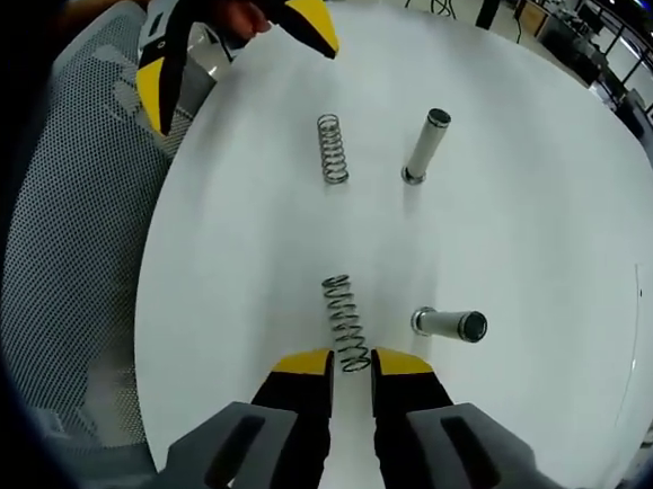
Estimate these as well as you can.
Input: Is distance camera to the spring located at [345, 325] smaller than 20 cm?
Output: yes
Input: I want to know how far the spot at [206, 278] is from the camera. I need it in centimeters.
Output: Close to 13.7 cm.
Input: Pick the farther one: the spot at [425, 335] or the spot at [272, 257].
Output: Looks like the spot at [272, 257].
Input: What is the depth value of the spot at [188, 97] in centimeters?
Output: Around 19.1 cm.
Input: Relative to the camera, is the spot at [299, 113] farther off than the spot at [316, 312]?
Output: yes
